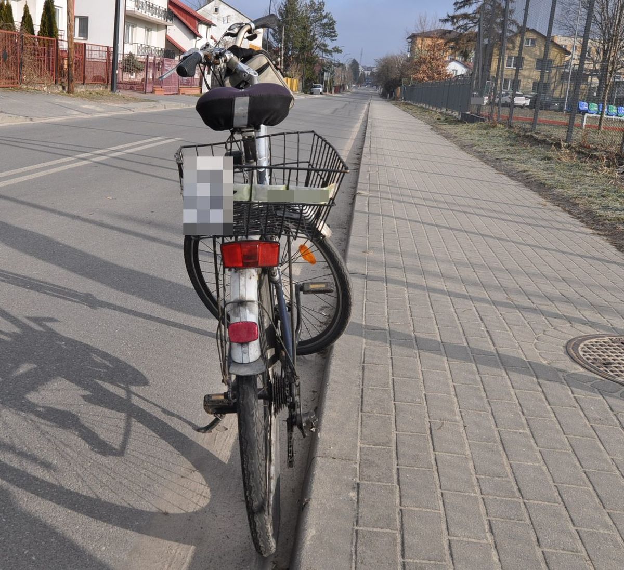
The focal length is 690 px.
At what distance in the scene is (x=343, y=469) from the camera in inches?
111

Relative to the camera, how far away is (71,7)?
85.2 ft

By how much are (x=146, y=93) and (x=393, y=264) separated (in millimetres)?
34150

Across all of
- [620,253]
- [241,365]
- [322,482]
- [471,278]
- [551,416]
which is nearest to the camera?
[241,365]

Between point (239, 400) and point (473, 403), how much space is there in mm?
1617

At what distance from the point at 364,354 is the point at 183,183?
77.7 inches

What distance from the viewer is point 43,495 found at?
2680mm

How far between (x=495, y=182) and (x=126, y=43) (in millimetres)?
38679

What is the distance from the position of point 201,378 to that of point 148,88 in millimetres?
37635

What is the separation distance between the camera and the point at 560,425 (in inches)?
131

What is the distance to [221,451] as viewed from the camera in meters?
3.11

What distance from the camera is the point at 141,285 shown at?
5.19m

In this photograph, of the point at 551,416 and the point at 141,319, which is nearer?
the point at 551,416

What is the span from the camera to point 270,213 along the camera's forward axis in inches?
94.7

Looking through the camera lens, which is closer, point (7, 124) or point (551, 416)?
point (551, 416)

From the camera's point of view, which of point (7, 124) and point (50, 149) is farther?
point (7, 124)

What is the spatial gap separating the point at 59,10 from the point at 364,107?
2310 cm

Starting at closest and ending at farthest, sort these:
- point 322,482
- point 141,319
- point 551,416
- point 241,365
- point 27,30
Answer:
point 241,365
point 322,482
point 551,416
point 141,319
point 27,30

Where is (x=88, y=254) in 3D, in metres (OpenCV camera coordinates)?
(-1.88, -0.26, 5.83)

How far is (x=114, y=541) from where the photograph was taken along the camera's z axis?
2479mm

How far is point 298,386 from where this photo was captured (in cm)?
256

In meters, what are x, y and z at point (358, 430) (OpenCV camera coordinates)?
(0.21, 0.66, 3.15)

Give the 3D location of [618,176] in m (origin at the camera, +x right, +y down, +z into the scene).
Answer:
(5.42, -1.91, 12.28)
